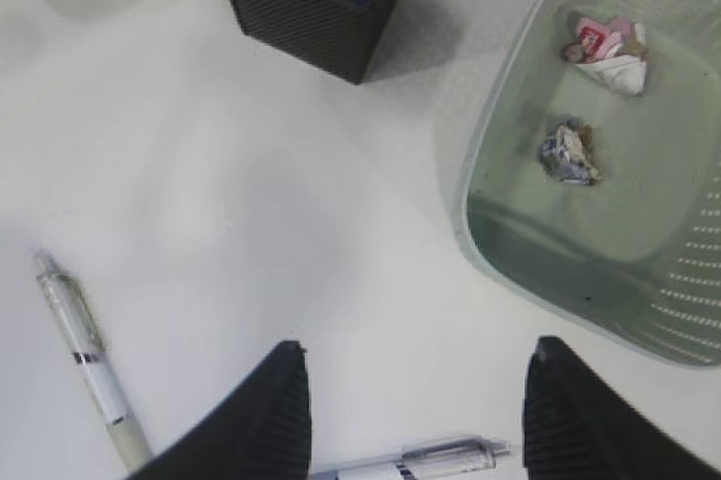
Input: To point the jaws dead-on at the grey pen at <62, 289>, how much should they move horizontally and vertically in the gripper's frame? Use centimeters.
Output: 17.6 centimeters left and 9.4 centimeters down
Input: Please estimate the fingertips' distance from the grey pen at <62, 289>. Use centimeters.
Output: 27.7 centimeters
